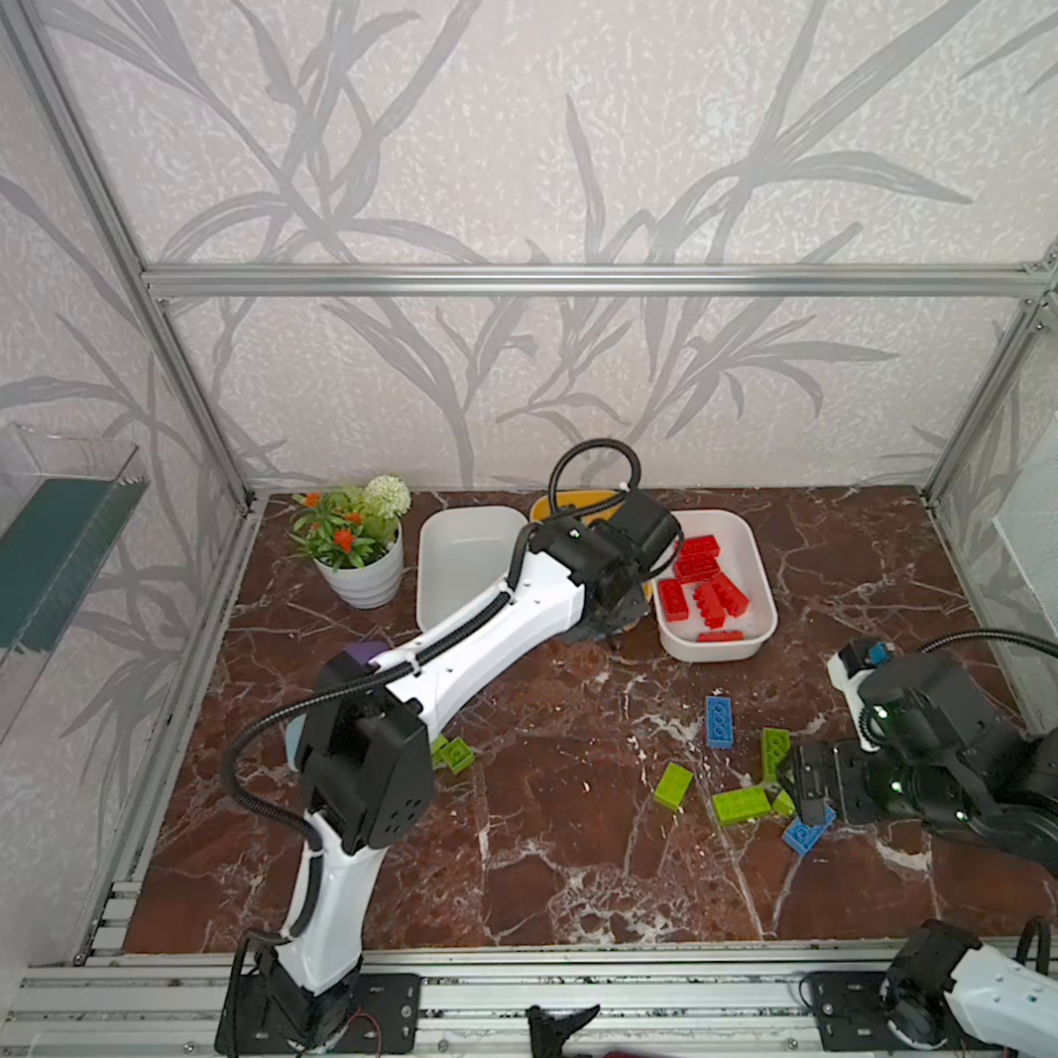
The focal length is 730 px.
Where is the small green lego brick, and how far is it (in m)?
(671, 789), 0.895 m
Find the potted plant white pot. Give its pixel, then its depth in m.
(354, 534), 0.976 m
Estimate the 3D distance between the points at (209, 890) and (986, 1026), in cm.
78.9
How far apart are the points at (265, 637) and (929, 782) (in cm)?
87.6
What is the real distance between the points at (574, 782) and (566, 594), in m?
0.405
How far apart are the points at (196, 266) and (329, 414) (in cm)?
27.4
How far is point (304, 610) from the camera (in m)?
1.087
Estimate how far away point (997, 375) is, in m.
1.067
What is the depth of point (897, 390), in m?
1.127
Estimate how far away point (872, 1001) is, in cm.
75.4
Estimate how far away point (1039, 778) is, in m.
0.443
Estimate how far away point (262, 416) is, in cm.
114.9
